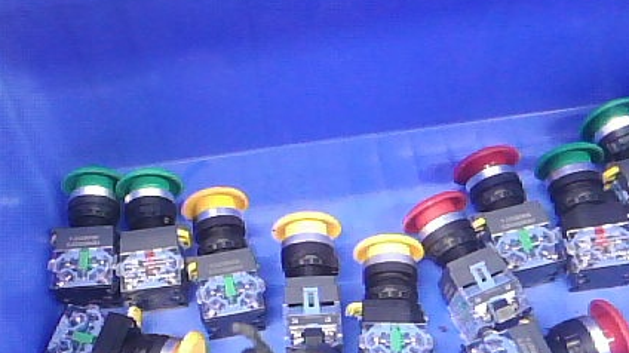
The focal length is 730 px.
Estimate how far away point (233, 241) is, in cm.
39.8
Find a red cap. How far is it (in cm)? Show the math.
Location: (500, 154)
Opposite edges: (453, 174), (515, 150)
Apparent span = √((515 − 453)² + (174 − 150)²) = 66 px
Physical span ≈ 3.6 cm
Depth = focal length × physical span ÷ apparent span = 730 × 3.6 ÷ 66 = 39.8 cm
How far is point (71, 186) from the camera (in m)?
0.420
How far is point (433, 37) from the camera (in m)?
0.399
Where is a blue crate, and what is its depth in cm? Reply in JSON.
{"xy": [319, 66], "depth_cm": 40.5}
